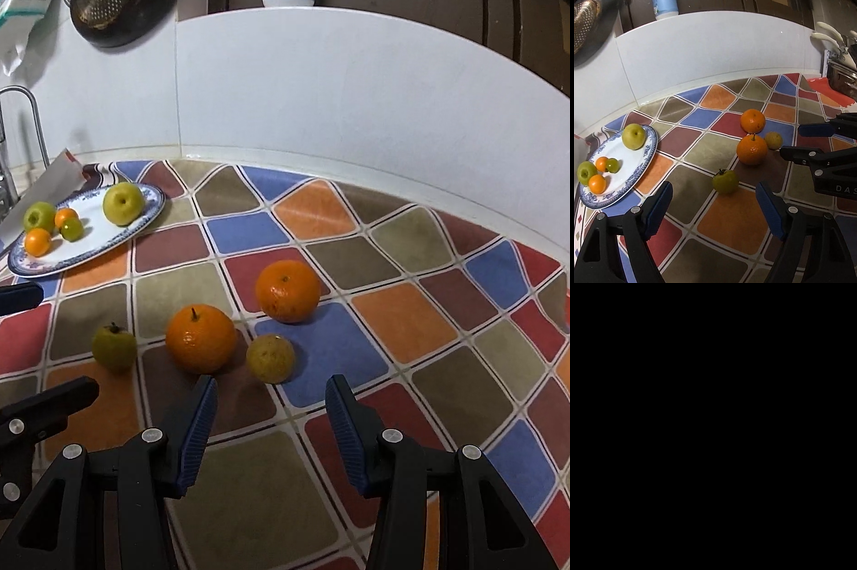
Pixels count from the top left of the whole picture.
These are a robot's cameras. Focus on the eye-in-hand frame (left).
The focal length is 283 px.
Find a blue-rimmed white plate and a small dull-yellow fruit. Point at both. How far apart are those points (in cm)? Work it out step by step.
Blue-rimmed white plate: at (139, 222), depth ≈ 27.0 cm
Small dull-yellow fruit: at (270, 359), depth ≈ 14.9 cm
Difference in the image plane ≈ 18.4 cm
Depth difference = 27.0 − 14.9 = 12.1 cm
Total distance = √(difference in the image plane² + depth difference²) = √(18.4² + 12.1²) = 22.0 cm
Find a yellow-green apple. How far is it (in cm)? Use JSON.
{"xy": [123, 204], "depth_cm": 25.9}
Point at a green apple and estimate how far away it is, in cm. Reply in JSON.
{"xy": [39, 216], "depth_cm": 24.7}
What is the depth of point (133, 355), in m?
0.154
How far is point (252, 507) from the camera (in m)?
0.109
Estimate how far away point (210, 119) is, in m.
0.294
